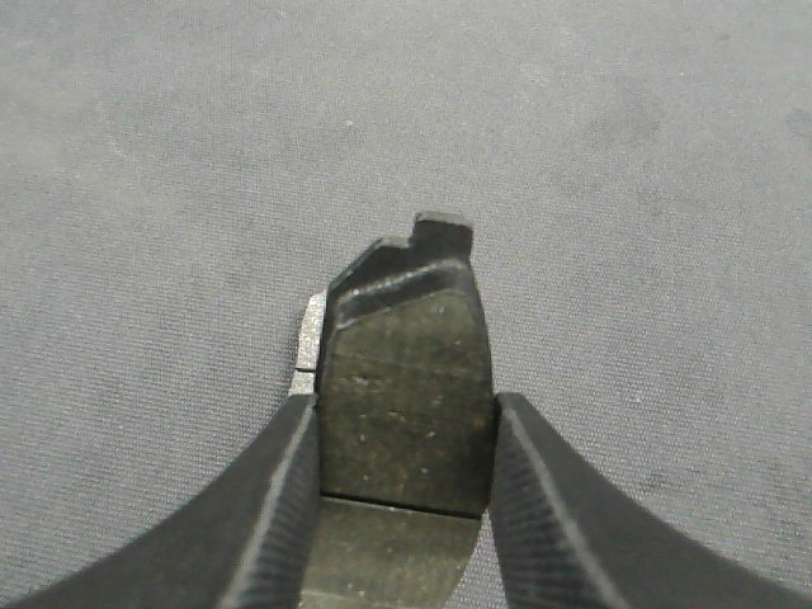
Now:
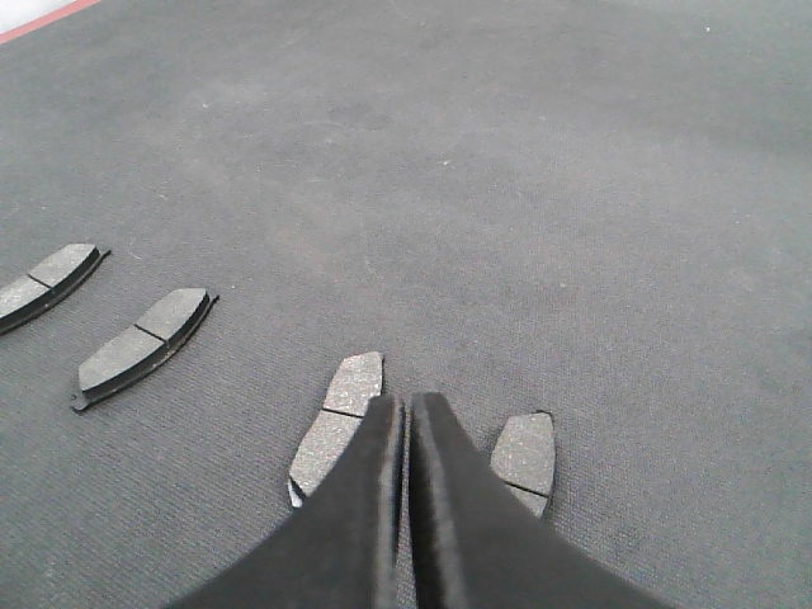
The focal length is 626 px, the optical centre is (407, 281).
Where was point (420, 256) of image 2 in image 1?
[178, 121]
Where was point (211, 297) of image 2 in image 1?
out of view
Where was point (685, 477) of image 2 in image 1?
[497, 310]
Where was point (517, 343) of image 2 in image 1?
[308, 205]
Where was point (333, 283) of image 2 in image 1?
[74, 180]
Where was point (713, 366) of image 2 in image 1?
[513, 181]
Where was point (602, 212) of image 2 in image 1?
[380, 20]
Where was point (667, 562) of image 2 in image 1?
hidden
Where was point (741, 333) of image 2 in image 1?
[537, 137]
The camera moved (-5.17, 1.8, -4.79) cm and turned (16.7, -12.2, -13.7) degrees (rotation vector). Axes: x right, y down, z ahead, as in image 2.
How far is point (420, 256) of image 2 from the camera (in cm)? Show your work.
In image 1: (178, 121)
Lens distortion: small
Corrected for the turn = (178, 121) rotated by (-16.7, 12.2, 13.7) degrees = (345, 279)
Shift in x = 345 - 420 = -75 px
Pixels from centre = 345 - 407 = -62 px
Depth = (focal length * move right - pixels from centre * move ahead) / shift = (626 * (-5.17) - (-62) * (-4.79)) / (-75) = (-3236.42 - 296.98) / (-75) = -3533.4 / (-75) = 47.1 cm
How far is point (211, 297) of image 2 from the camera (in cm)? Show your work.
In image 1: out of view, so can't triangulate
Depth: about 45.0 cm
